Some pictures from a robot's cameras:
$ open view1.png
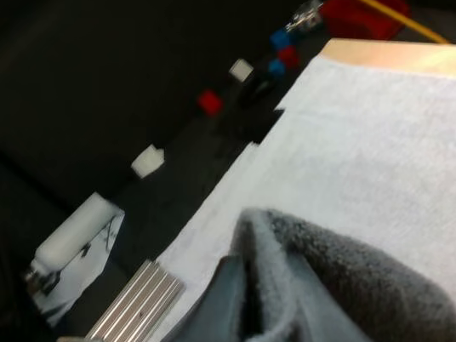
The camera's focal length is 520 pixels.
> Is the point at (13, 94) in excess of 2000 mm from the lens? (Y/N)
N.
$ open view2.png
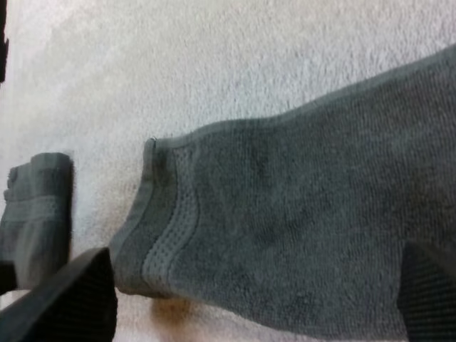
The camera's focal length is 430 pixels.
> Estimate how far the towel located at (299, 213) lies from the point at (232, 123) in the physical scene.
82 mm.
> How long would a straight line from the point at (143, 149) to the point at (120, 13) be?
165 mm.
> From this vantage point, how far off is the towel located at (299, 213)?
266 mm.
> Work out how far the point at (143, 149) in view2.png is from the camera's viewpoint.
405 mm.
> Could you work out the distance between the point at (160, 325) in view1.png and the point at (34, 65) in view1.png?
714 mm.
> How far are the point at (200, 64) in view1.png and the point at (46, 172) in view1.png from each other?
447 mm.
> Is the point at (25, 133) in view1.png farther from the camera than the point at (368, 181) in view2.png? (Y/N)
Y.
